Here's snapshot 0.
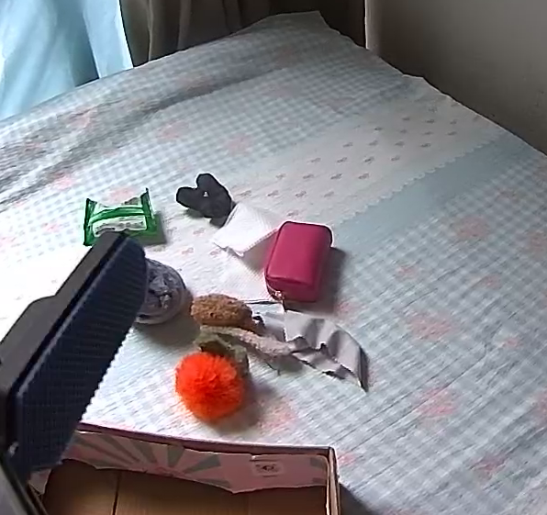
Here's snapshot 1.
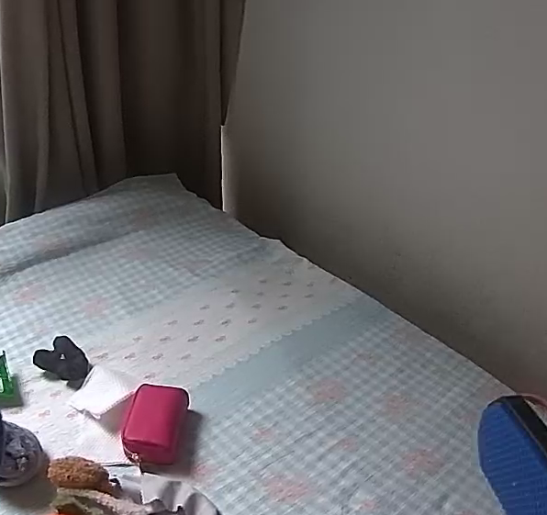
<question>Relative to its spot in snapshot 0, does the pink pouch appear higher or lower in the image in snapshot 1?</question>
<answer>Lower</answer>
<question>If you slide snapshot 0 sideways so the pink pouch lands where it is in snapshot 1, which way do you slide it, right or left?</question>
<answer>Left</answer>
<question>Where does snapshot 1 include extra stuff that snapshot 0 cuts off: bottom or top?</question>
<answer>Top</answer>
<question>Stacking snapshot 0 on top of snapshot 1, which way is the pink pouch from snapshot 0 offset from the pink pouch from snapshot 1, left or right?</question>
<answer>Right</answer>
